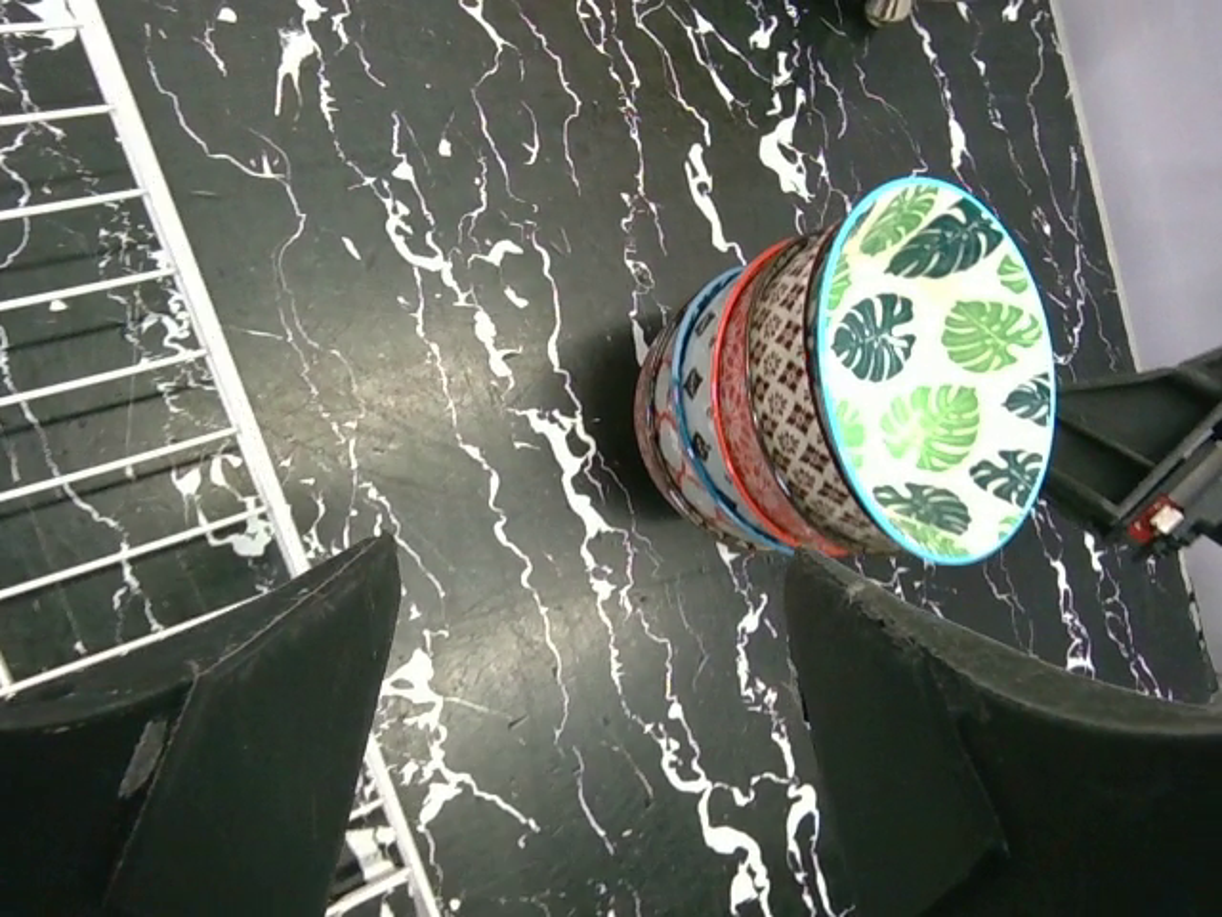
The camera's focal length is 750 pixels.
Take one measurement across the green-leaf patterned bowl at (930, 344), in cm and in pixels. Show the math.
Actual span ≈ 12.1 cm
Edges: (904, 180), (965, 561)
Span in the image = √((965 − 904)² + (561 − 180)²) = 386 px
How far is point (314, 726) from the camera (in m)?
0.106
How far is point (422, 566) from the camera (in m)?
0.303
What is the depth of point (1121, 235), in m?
0.482
